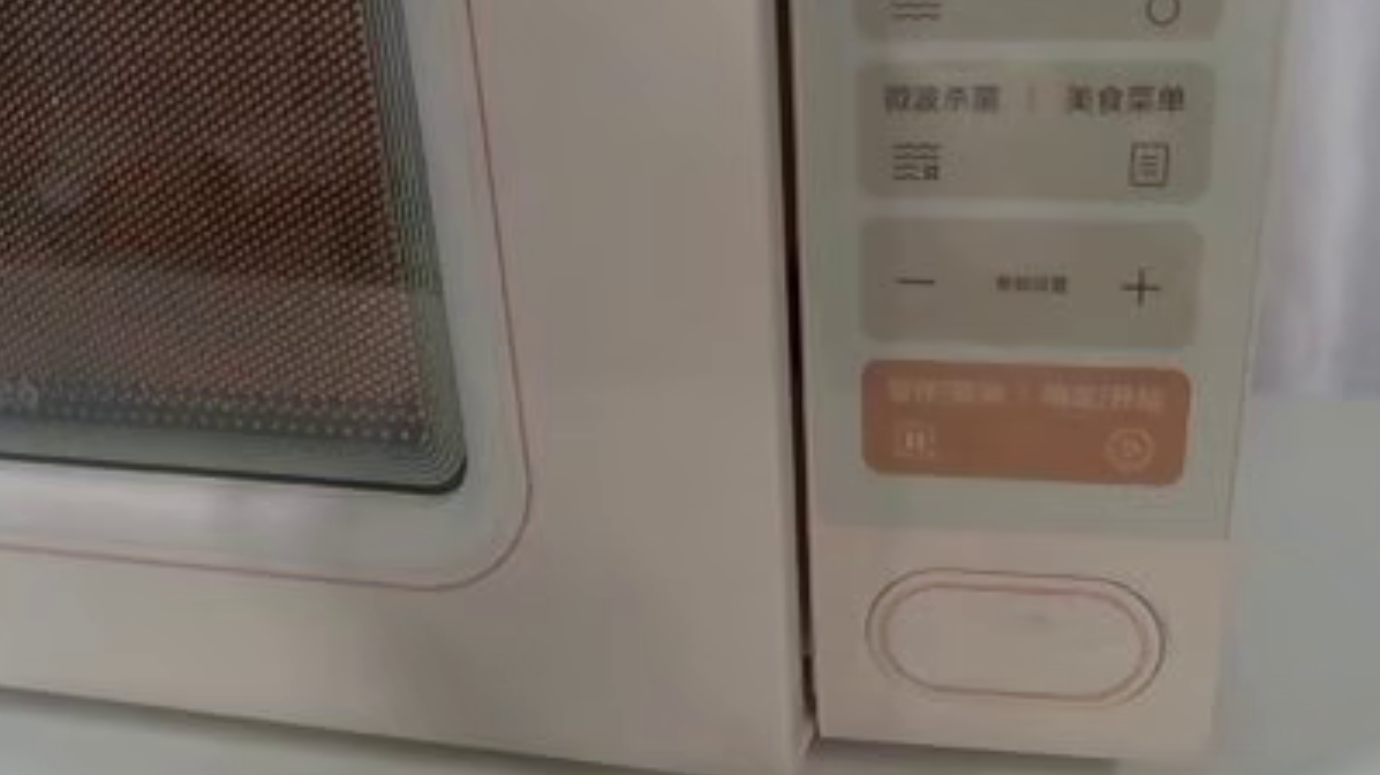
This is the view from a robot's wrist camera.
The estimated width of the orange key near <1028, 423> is 0.022 m.
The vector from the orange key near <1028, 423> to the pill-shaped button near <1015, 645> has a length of 0.048 m.
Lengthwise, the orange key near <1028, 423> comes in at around 0.059 m.
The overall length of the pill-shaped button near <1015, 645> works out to 0.057 m.
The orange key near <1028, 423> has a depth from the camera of 0.248 m.
